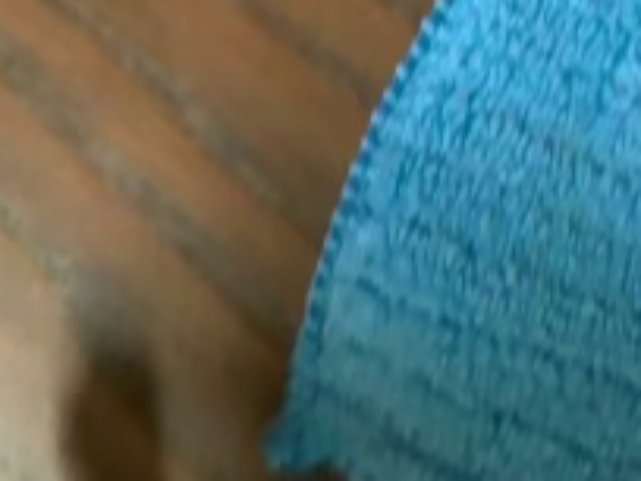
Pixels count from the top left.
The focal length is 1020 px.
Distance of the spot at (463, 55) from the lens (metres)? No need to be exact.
0.13 m
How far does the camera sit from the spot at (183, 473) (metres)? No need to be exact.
0.12 m
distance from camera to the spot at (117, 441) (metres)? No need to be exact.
0.12 m
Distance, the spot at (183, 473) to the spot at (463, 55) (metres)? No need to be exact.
0.06 m
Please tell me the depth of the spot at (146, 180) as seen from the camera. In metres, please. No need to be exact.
0.13 m
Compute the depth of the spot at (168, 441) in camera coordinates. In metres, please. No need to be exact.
0.12 m
